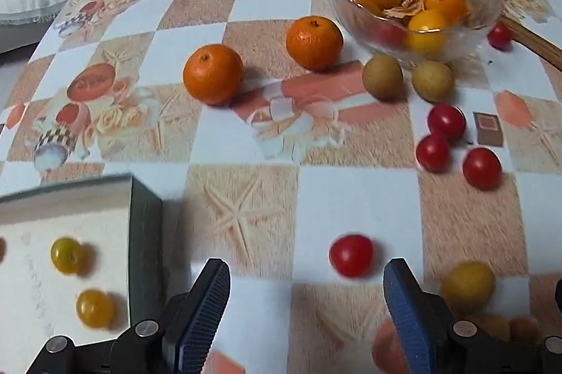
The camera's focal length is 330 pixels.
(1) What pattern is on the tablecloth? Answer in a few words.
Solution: Tan and white checks with starfish
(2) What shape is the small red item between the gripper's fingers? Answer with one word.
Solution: Round
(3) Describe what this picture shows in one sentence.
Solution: A robot gripper reaches over a table with a patterned tablecloth, where small red tomatoes, oranges and other round produce lie around, with a shallow box on the left and a clear bowl of fruit at the back.
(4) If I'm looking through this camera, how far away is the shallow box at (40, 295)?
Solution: 14.6 cm.
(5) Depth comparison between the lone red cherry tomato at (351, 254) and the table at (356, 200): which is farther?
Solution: The table.
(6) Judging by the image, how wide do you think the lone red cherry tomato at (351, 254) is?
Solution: 2.0 cm.
